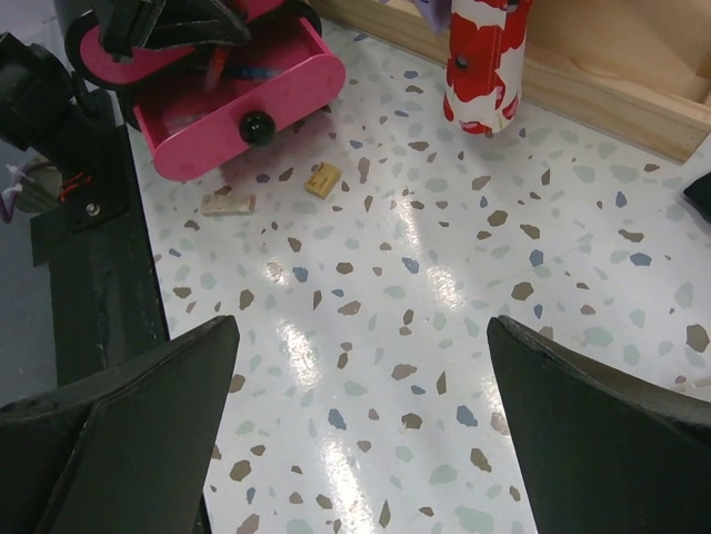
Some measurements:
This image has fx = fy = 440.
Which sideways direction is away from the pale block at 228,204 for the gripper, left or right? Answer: right
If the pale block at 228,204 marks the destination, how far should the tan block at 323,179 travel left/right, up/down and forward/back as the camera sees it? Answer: 9.8 cm left, 2.2 cm down and 1.2 cm forward
